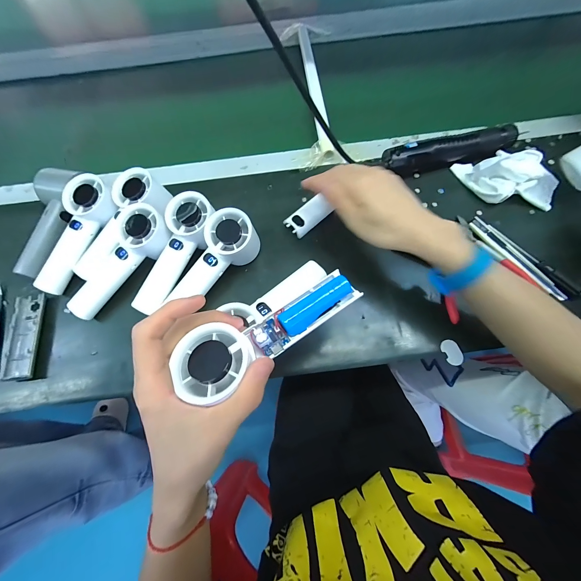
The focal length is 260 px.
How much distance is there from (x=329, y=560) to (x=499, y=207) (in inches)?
18.83

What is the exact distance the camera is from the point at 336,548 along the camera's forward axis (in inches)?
10.96

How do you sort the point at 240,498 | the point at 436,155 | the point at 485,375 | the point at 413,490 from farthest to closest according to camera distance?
the point at 240,498 > the point at 485,375 > the point at 436,155 > the point at 413,490

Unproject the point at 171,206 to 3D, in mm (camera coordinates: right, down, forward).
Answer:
(-147, -104, 324)

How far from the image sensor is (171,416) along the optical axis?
0.168 metres

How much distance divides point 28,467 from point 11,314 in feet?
0.804

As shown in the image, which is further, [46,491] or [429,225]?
[46,491]

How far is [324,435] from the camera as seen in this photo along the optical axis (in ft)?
1.471

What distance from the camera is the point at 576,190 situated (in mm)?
358

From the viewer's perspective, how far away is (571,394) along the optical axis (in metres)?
0.242

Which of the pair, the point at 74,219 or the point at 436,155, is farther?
the point at 436,155

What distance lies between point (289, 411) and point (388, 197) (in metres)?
0.383

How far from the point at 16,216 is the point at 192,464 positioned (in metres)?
0.490

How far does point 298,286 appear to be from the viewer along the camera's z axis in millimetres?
312

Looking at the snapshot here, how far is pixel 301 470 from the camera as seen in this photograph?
42.1cm

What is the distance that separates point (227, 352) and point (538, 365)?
29.9cm

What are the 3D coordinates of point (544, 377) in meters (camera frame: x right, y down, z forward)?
(0.251, 0.086, 0.258)

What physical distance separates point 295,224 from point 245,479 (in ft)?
2.630

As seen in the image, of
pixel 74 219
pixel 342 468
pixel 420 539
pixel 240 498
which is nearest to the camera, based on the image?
pixel 420 539

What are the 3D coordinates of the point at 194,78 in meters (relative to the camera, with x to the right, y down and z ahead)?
(-0.199, -0.443, 0.545)

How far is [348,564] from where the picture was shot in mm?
262

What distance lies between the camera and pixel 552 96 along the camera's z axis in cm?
48.6

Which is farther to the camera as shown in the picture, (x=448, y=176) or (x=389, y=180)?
(x=448, y=176)
